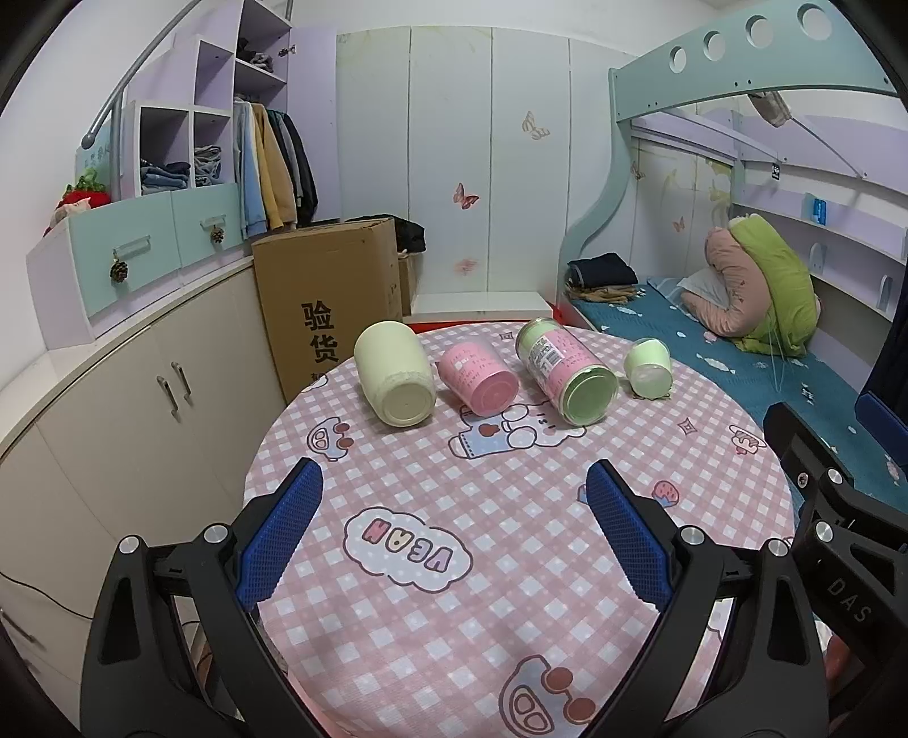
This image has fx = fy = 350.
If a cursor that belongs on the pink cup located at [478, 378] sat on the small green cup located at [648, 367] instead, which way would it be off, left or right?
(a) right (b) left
(a) right
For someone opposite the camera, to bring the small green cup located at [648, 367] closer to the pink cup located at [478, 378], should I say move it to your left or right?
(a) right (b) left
(a) right
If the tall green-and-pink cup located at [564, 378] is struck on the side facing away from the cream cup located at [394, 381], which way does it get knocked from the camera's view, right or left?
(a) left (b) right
(a) left
